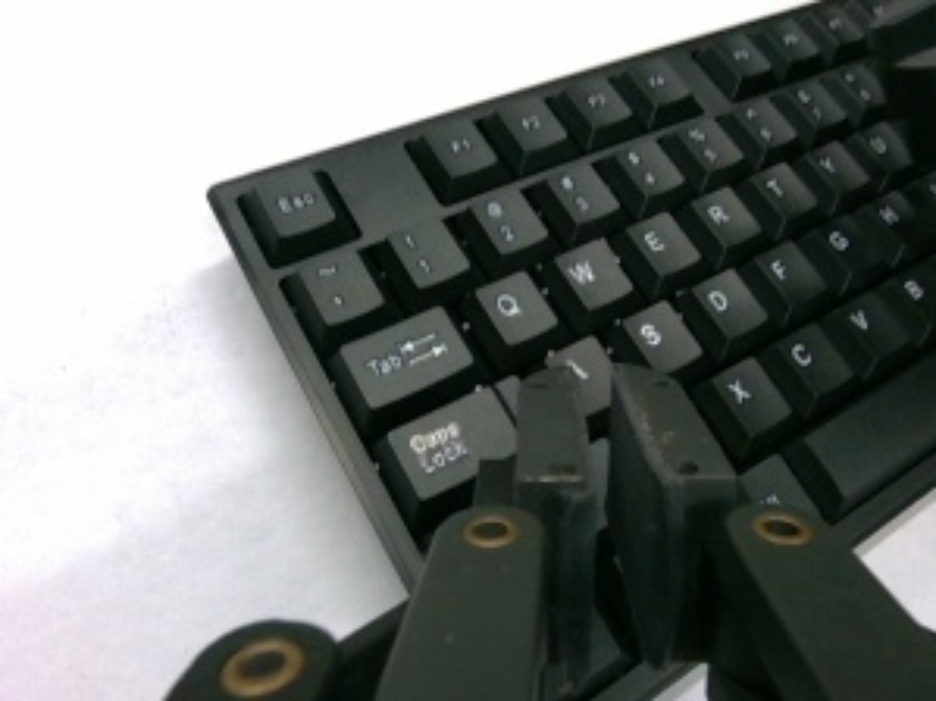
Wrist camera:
The length of the key @ [402, 367] is what in cm?
Answer: It's about 2.4 cm long.
How wide is the key @ [402, 367], for grasping purposes in cm?
Answer: 1.7 cm wide.
which of the keyboard and the key @ [402, 367] does the camera see from farther away
Answer: The keyboard is deeper.
